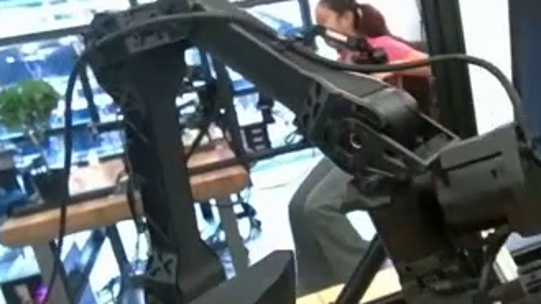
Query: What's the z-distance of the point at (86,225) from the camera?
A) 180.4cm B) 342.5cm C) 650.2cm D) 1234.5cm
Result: A) 180.4cm
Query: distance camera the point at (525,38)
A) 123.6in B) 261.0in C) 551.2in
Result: A) 123.6in
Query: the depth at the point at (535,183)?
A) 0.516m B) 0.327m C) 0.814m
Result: B) 0.327m
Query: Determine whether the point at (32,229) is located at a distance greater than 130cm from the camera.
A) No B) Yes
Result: B) Yes
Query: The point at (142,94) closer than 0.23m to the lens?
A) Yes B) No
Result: B) No
